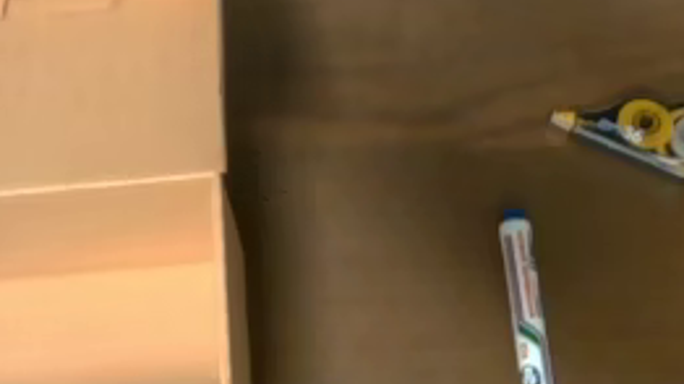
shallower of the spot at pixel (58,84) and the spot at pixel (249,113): spot at pixel (58,84)
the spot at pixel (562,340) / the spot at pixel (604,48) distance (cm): 17
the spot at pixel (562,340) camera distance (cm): 42
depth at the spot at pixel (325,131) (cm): 47
